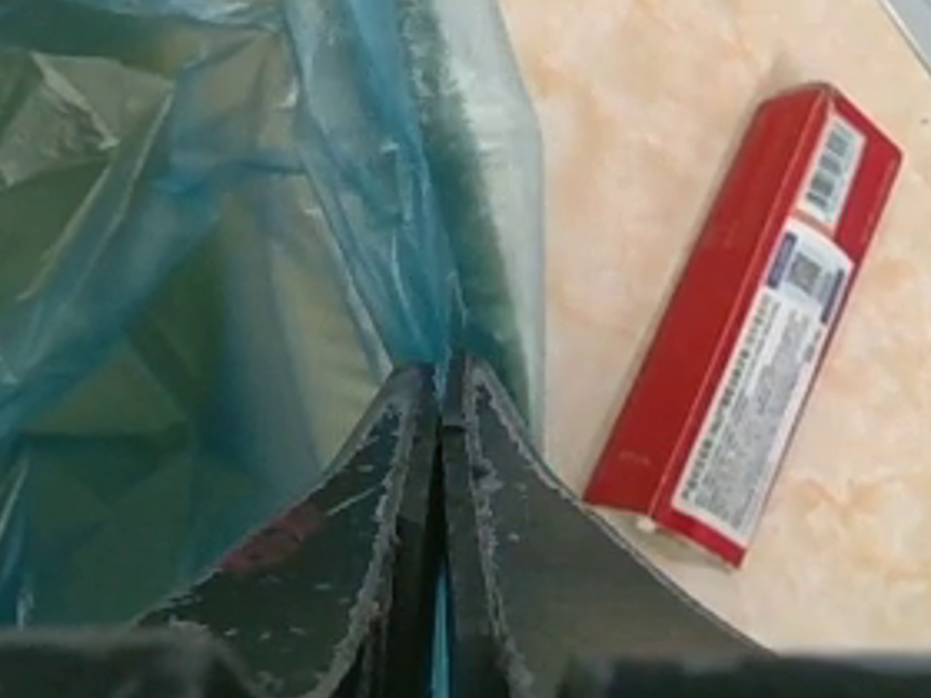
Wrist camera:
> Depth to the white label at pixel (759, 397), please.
18.7 inches
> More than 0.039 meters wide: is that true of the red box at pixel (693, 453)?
yes
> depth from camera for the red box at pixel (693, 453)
18.2 inches
